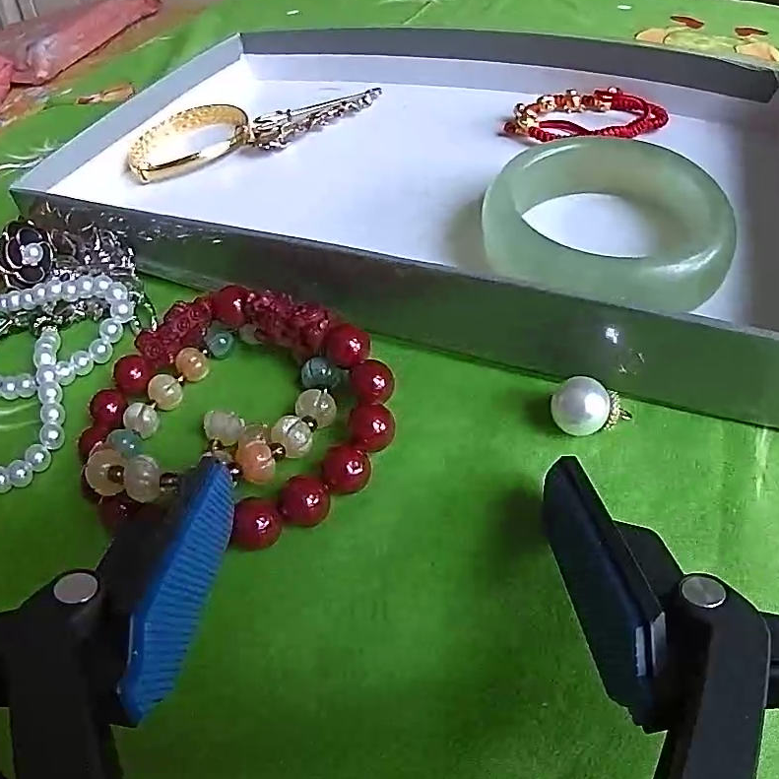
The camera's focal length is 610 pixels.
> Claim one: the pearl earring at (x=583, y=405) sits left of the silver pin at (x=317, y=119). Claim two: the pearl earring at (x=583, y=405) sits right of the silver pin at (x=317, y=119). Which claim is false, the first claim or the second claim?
the first claim
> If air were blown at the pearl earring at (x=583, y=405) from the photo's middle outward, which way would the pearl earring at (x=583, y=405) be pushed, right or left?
right
